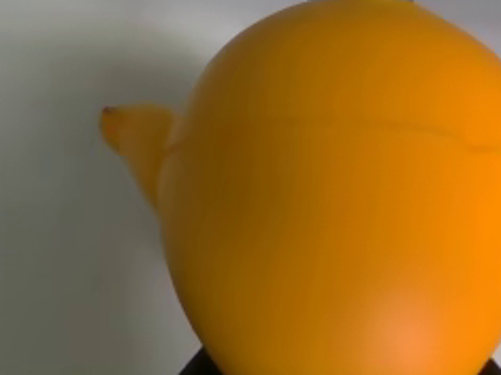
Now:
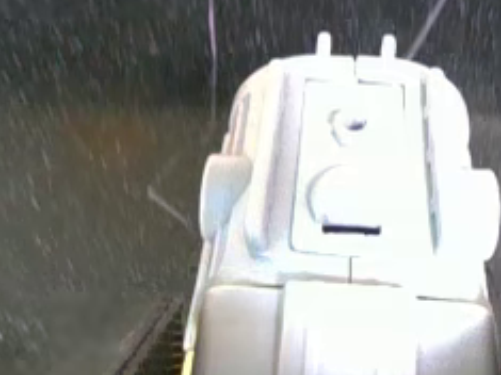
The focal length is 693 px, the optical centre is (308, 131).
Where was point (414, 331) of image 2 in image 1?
moved
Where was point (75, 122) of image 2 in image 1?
out of view
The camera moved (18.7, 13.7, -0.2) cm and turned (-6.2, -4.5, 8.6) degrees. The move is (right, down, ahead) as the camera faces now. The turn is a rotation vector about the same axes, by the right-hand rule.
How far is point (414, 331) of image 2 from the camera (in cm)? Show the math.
Match in image 1: it moved, so can't triangulate
Estimated depth ≈ 8.4 cm
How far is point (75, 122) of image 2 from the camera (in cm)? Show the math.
Match in image 1: out of view, so can't triangulate
Estimated depth ≈ 26.5 cm
